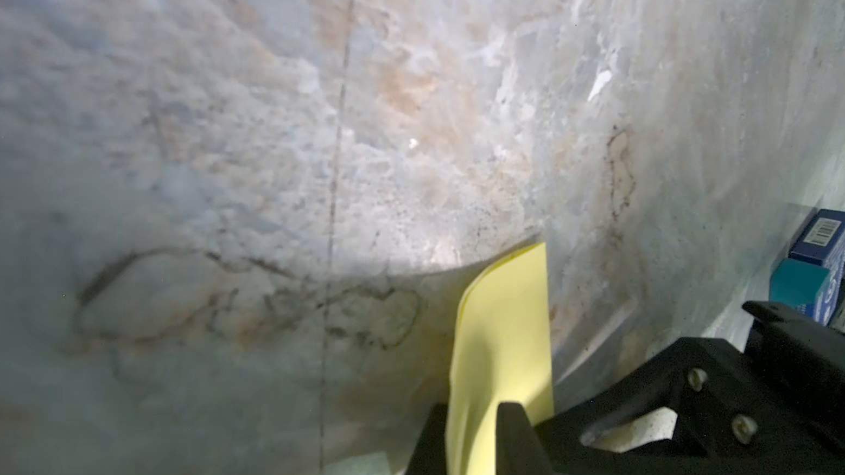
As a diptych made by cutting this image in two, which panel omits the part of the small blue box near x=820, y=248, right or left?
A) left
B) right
A
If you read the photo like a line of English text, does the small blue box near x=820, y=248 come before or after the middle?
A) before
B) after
B
